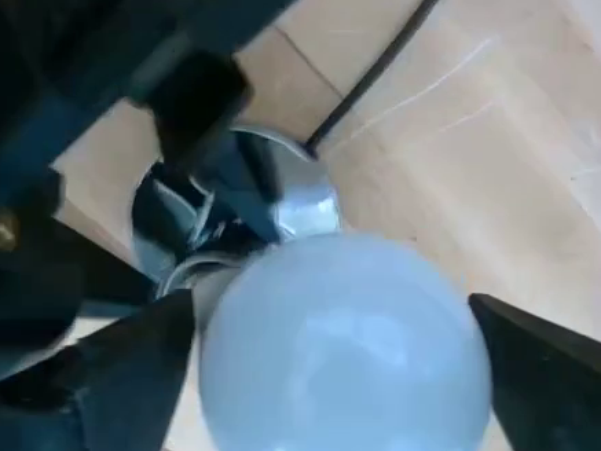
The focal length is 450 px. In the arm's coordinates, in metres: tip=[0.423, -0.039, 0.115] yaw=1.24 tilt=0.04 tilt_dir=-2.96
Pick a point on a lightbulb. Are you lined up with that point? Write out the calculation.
Lightbulb: at (343, 356)
Going straight down, the gripper lands at: (333, 310)
Gap right in the picture ≈ 0.000 m
Gap up in the picture ≈ 0.004 m
Picture right, in the arm's axes = (cos(yaw), sin(yaw)) = (cos(1.24), sin(1.24)) = (0.325, 0.946)
Picture up, in the arm's axes = (-sin(yaw), cos(yaw)) = (-0.946, 0.325)
Move = gap right * picture right + gap up * picture up = 0.000 * (0.325, 0.946) + 0.004 * (-0.946, 0.325) = (-0.004, 0.001) m
Target = tip + move = (0.423, -0.039) + (-0.004, 0.001) = (0.419, -0.038) m
Length of the move = sqrt((-0.004)^2 + 0.001^2) = 0.004 m
Lined up (within 0.02 m)? 0.004 < 0.02, so yes
